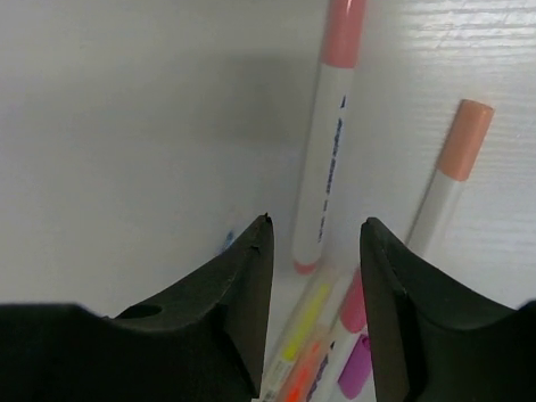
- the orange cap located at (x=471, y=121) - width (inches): 0.5
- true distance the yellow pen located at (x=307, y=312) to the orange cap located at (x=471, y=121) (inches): 4.6
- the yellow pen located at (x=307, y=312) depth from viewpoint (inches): 8.4
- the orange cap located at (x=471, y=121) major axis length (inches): 1.3
